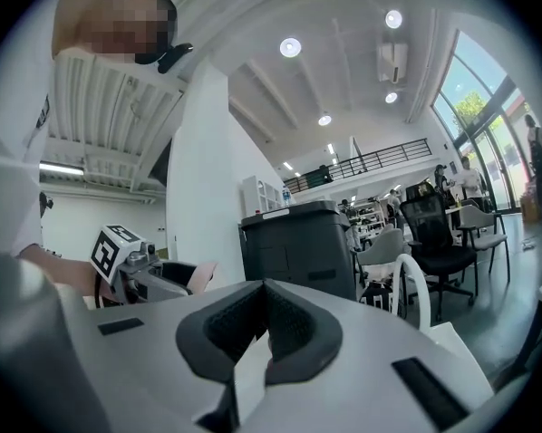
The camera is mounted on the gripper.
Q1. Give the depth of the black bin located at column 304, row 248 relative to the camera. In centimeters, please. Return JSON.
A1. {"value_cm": 58.7}

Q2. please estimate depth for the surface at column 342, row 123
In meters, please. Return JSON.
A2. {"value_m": 4.557}

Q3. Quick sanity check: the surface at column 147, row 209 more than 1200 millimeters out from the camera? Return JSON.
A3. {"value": true}

